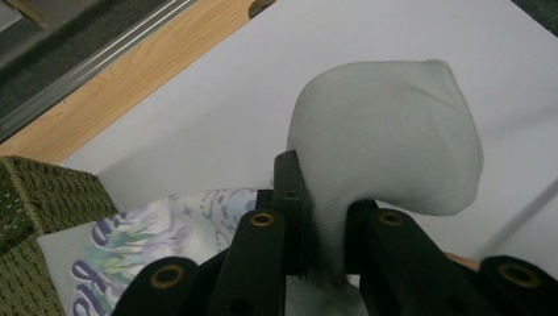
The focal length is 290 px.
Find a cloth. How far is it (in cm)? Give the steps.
Location: (384, 141)
Edge pixels: (307, 188), (477, 186)
Apparent size = √((477 - 307)² + (188 - 186)²) = 170 px
True size ≈ 5.6 cm
Depth = focal length × true size / apparent size = 290 × 5.6 / 170 = 9.6 cm
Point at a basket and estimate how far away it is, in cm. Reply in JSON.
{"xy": [54, 198], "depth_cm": 27.5}
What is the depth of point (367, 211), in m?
0.08
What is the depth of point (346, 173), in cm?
8.7
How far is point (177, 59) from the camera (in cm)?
42.0
